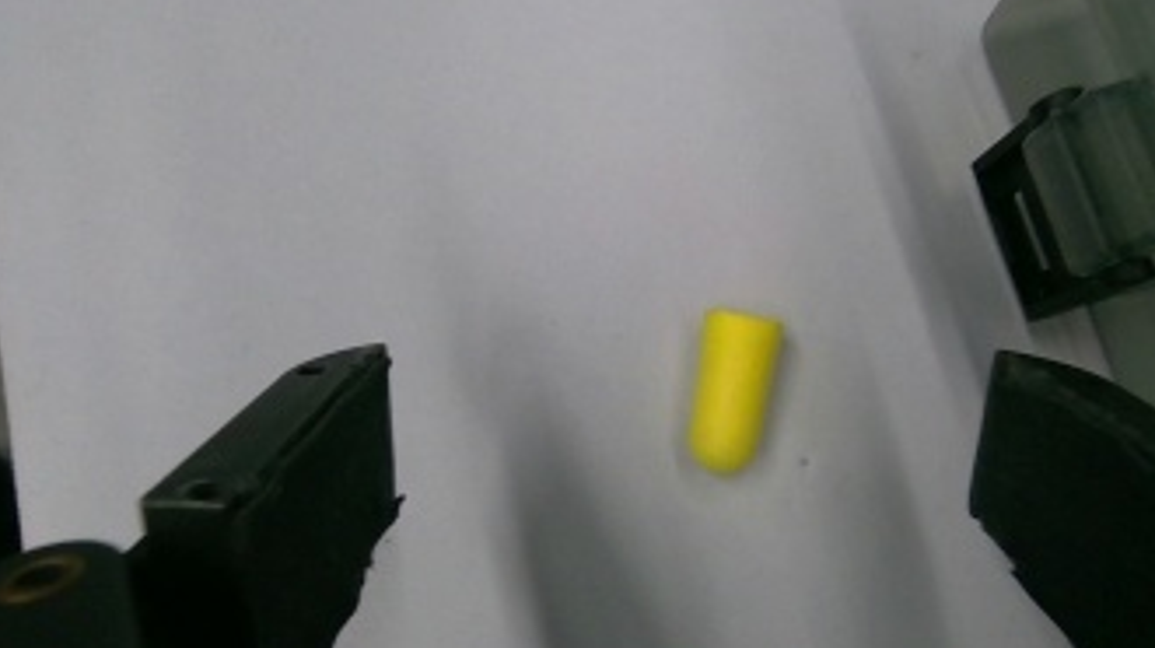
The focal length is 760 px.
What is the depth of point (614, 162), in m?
0.13
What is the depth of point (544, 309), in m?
0.13
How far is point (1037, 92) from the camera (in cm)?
11.4
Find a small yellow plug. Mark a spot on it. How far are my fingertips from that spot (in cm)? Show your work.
Where the fingertips would meet: at (667, 373), depth ≈ 11.2 cm
Small yellow plug: at (733, 390), depth ≈ 11.4 cm
Forward = object depth − fingertip depth = 11.4 − 11.2 = 0.2 cm
Right of the fingertips ≈ 1.0 cm
Down from the fingertips ≈ 0.3 cm
Distance = √(forward² + right² + down²) = √(0.2² + 1.0² + 0.3²) = 1.1 cm
